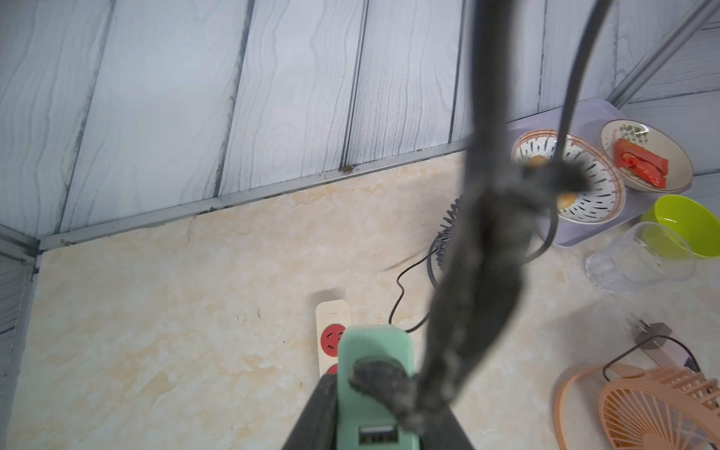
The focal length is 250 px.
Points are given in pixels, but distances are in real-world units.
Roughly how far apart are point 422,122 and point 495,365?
389 mm

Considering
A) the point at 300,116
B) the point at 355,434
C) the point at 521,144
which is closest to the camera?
the point at 355,434

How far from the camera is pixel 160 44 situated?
26.2 centimetres

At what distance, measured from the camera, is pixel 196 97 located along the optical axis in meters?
0.311

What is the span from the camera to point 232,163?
396 mm

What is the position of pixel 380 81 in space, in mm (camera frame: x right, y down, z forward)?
(17, -220, 378)

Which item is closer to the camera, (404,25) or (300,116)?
(404,25)

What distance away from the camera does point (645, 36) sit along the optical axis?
0.490 meters

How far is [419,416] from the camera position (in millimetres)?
69

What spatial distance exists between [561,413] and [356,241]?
0.345 meters

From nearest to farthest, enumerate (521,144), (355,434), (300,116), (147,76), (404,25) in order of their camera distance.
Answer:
1. (355,434)
2. (147,76)
3. (404,25)
4. (300,116)
5. (521,144)

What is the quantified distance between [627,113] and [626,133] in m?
0.093

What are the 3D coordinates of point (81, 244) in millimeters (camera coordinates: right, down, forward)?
(-432, 8, 378)

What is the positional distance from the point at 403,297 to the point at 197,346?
28.5 cm

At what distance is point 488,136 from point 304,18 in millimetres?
317

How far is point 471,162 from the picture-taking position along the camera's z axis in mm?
85

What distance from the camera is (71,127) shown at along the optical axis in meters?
0.288

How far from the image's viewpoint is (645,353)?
1.178ft

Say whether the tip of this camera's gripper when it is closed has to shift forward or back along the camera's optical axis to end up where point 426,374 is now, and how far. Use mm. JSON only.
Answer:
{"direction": "back", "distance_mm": 17}

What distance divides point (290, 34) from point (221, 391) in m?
0.412

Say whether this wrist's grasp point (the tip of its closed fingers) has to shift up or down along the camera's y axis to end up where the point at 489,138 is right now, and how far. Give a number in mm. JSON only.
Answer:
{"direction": "up", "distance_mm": 80}

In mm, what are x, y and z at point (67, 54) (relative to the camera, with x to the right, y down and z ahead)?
(-291, -166, 244)

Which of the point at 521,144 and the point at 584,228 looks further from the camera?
the point at 521,144

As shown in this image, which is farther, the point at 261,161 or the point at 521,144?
the point at 521,144

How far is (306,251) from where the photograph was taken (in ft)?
1.298

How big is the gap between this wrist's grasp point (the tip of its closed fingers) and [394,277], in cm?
29.6

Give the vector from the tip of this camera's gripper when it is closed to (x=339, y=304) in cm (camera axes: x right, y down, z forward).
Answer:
(-3.9, 3.4, 24.5)
